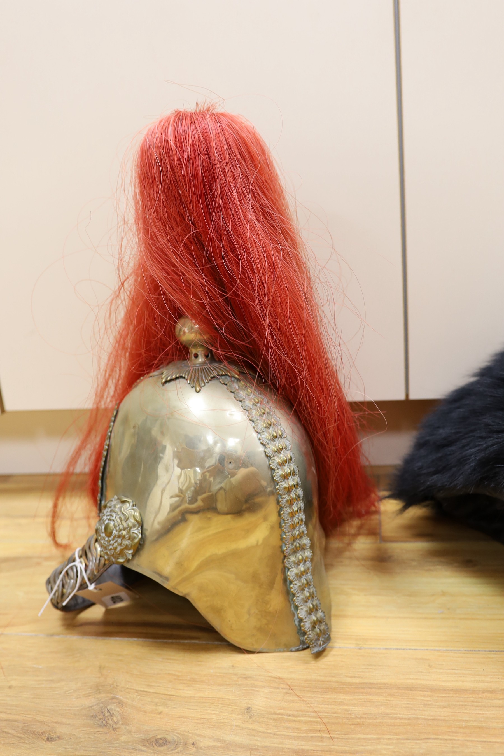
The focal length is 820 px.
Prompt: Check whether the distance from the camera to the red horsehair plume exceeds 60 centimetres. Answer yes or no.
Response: Yes

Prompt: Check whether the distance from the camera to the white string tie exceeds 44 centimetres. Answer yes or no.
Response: Yes

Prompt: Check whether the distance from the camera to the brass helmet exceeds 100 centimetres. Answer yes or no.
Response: No

